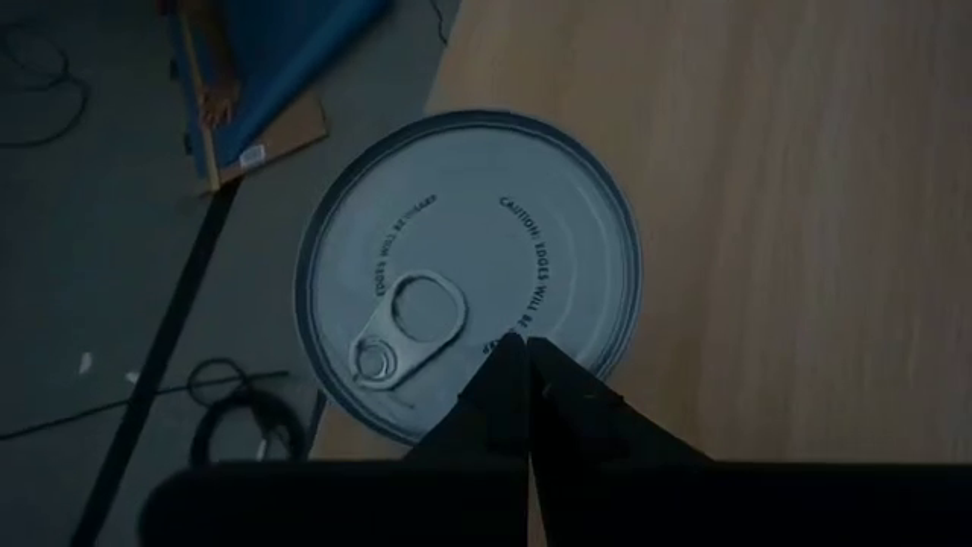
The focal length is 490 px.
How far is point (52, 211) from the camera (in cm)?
154.0
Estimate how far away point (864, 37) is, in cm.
13.6
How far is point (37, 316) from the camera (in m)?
1.440
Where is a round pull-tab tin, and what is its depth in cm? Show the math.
Location: (477, 202)
Edge pixels: (297, 322), (628, 210)
Apparent size = √((628 − 297)² + (322 − 210)²) = 349 px
Real size ≈ 8.5 cm
Depth = focal length × real size / apparent size = 490 × 8.5 / 349 = 11.9 cm
